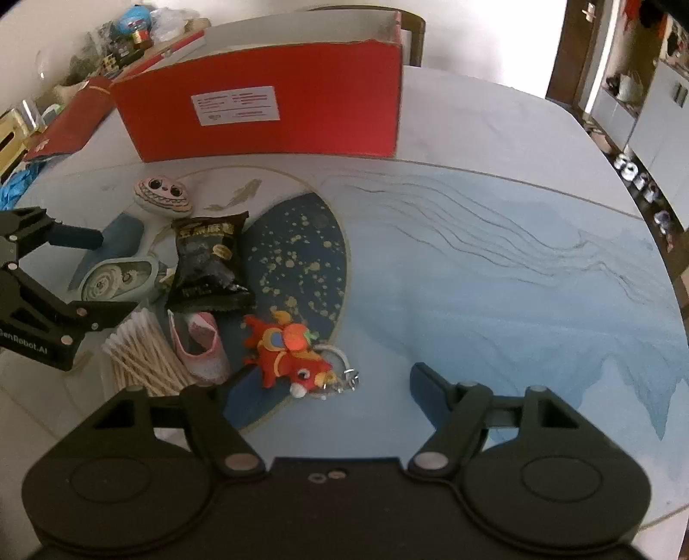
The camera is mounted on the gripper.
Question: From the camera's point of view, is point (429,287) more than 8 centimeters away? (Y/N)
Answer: Y

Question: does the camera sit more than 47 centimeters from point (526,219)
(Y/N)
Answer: N

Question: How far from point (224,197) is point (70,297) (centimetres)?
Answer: About 16 centimeters

